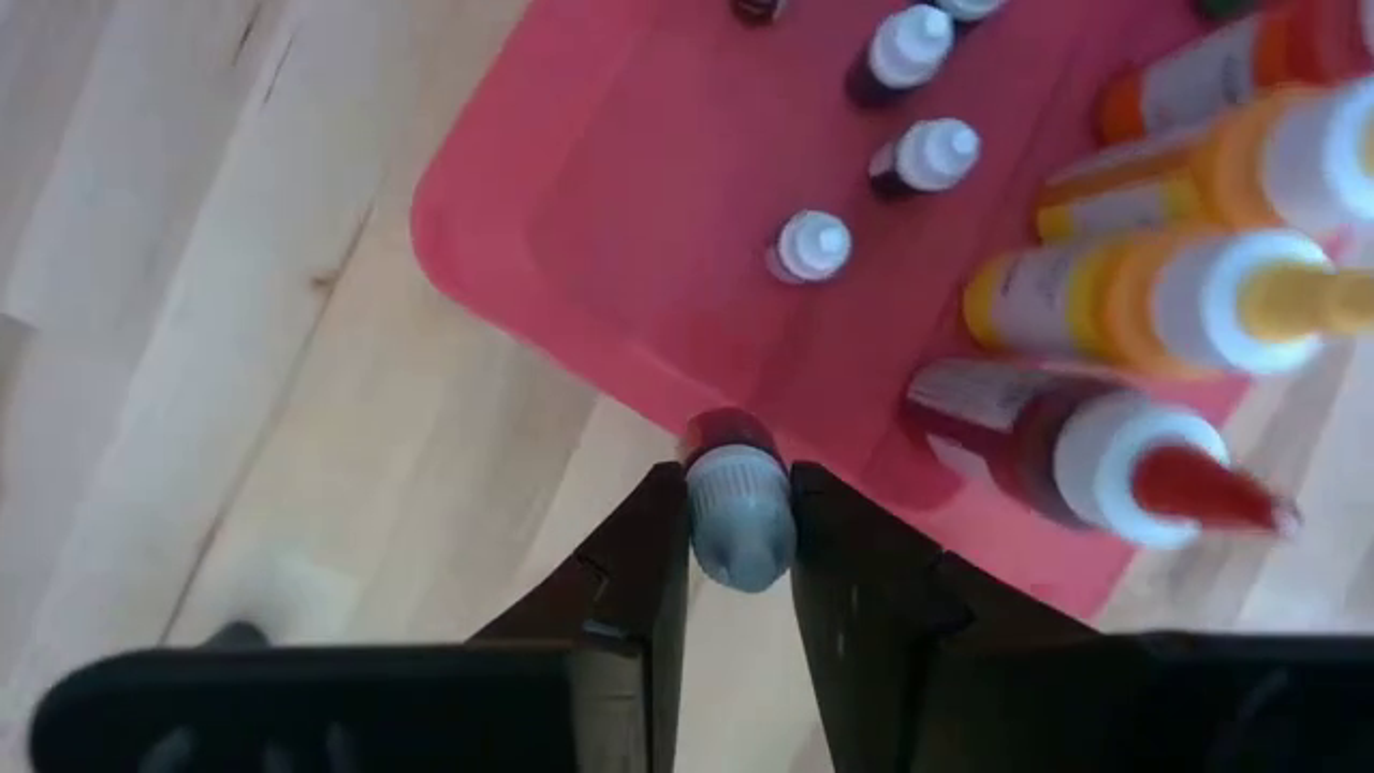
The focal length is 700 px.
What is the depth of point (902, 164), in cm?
19.0
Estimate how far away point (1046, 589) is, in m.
0.188
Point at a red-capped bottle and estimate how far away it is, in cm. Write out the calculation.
Location: (1095, 456)
Endpoints: (1076, 527), (1129, 388)
Size in the image = √((1129 − 1076)² + (527 − 388)²) = 149 px
True size ≈ 3.0 cm
Depth = focal length × true size ÷ size in the image = 700 × 3.0 ÷ 149 = 14.1 cm
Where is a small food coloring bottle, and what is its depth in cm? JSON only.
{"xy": [739, 516], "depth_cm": 9.4}
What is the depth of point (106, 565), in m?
0.220
